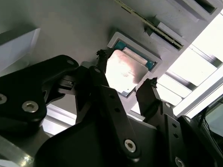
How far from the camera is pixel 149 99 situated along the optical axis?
131 millimetres

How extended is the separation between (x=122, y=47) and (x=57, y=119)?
0.525ft

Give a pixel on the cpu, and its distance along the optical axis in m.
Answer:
(125, 70), 0.159 m

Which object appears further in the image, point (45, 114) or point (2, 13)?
point (2, 13)

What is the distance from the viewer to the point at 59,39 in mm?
159

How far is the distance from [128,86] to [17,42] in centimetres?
11.6

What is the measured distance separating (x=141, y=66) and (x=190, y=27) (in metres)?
0.06

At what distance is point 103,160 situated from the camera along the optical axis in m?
0.06

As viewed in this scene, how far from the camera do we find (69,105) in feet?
0.69

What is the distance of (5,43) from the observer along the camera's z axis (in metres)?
0.11

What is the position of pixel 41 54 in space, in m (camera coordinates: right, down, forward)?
(-0.080, -0.033, 0.170)

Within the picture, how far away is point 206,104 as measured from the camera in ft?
0.67

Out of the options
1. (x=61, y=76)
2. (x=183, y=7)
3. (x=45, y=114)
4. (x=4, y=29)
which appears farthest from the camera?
(x=4, y=29)

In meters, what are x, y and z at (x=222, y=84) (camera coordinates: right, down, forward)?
(0.142, 0.001, 0.186)

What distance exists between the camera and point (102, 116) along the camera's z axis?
0.08 m

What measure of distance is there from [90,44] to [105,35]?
0.73 inches

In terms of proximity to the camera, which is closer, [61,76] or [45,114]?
[45,114]

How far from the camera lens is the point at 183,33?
14.8 centimetres
